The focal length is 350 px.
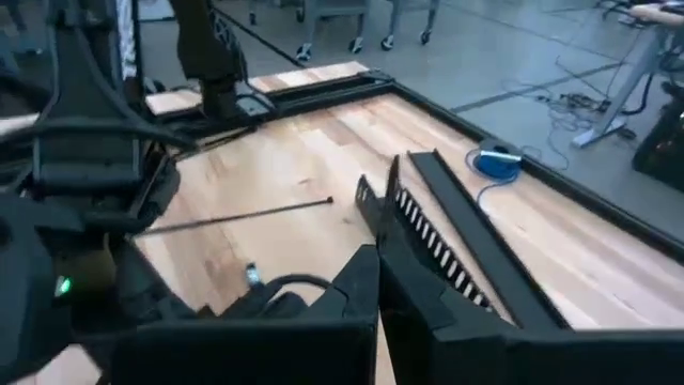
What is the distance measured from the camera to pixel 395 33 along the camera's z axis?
3.63 meters

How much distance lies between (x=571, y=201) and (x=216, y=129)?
0.56 meters

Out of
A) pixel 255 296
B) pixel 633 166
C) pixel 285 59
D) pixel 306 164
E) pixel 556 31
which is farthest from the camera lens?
pixel 556 31

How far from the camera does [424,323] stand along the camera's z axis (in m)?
0.06

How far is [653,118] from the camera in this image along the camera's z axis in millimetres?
2814

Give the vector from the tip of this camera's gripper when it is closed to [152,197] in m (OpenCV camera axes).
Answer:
(-0.132, -0.016, 0.109)

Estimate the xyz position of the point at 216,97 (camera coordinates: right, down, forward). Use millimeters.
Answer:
(-201, -151, 542)

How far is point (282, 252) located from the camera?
39.2 centimetres

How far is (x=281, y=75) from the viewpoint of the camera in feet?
2.45

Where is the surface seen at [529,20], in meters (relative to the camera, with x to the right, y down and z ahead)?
(2.333, -2.179, 4.311)

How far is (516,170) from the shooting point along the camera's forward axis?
555 millimetres

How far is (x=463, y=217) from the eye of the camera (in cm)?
46.4

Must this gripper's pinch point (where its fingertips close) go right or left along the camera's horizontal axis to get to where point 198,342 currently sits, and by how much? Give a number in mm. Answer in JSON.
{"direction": "left", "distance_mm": 25}

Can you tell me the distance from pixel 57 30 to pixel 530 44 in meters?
4.46

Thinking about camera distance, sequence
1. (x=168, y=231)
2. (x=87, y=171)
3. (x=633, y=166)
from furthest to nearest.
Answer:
(x=633, y=166) → (x=168, y=231) → (x=87, y=171)

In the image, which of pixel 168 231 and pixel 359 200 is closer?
pixel 168 231

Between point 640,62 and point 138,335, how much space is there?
311.9 centimetres

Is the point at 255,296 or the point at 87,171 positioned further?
the point at 255,296

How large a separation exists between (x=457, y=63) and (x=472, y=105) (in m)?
0.82

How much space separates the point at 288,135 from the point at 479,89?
2763 millimetres

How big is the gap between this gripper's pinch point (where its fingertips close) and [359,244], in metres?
0.31

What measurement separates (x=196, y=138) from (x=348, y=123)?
0.858 feet

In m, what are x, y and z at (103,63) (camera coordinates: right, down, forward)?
(-0.150, -0.081, 0.212)

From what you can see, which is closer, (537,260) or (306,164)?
(537,260)

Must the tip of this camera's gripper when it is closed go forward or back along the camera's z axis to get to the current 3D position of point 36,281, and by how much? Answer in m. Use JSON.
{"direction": "forward", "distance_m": 0.028}

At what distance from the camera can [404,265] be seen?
8.5 cm

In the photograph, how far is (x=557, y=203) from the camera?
51.5cm
